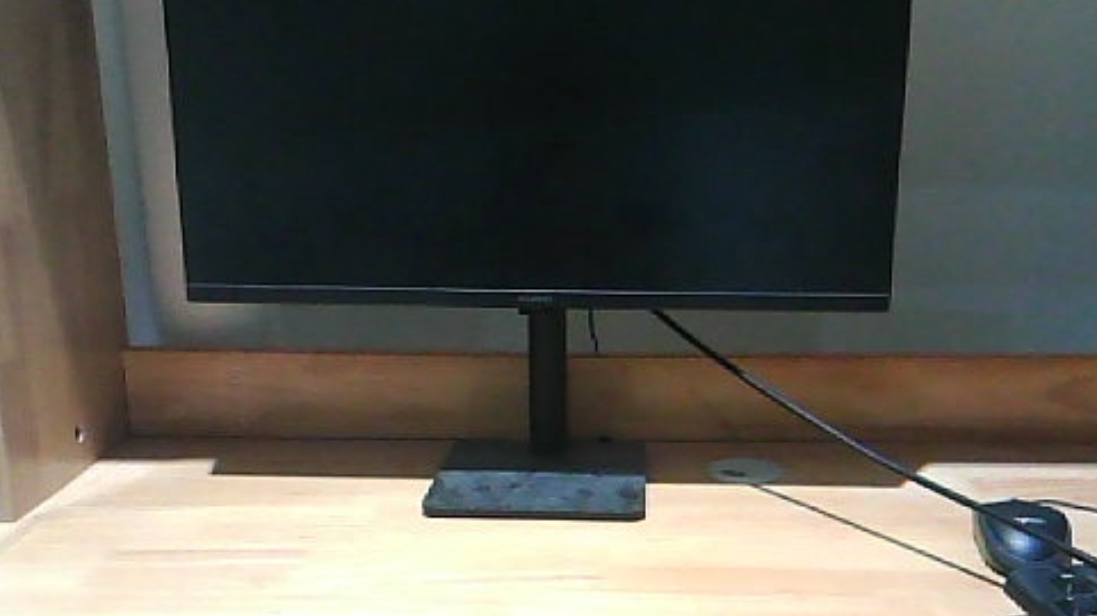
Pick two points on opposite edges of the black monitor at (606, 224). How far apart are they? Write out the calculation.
Real size ≈ 54.7 cm
Opposite edges: (181, 224), (895, 224)
Size in the image = 895 − 181 = 714 px
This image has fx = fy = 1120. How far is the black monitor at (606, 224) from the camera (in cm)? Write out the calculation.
Depth = focal length × real size ÷ size in the image = 1120 × 54.7 ÷ 714 = 85.8 cm
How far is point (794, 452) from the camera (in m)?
1.018
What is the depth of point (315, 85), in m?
0.843
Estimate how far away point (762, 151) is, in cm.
85.9
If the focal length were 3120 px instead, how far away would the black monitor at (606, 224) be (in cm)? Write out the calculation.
Depth = focal length × real size ÷ size in the image = 3120 × 54.7 ÷ 714 = 239.0 cm
